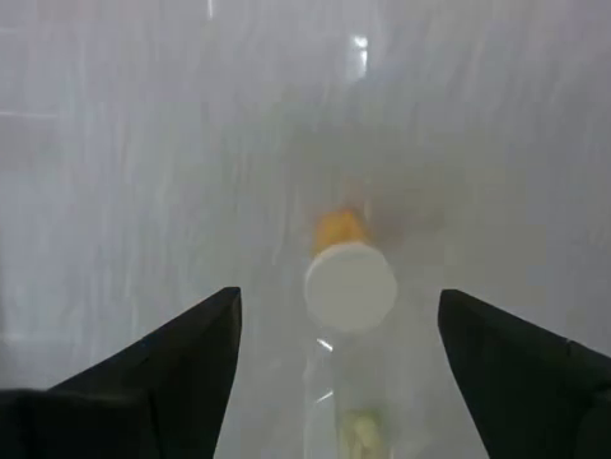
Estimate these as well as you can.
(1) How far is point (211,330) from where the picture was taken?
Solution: ~8.1 cm
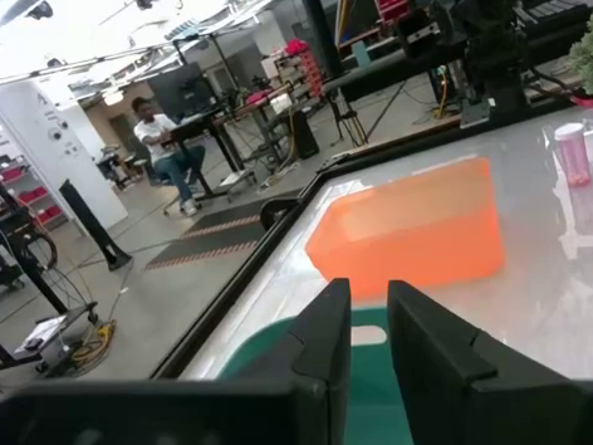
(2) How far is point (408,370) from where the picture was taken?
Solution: ~8.2 cm
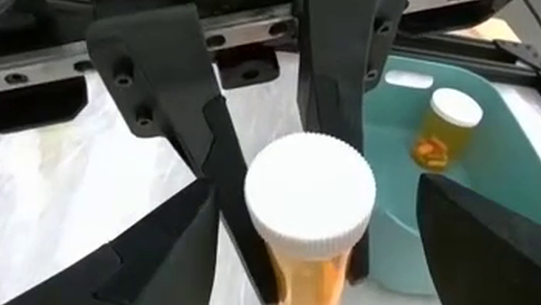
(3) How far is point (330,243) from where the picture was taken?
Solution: ~9.6 cm
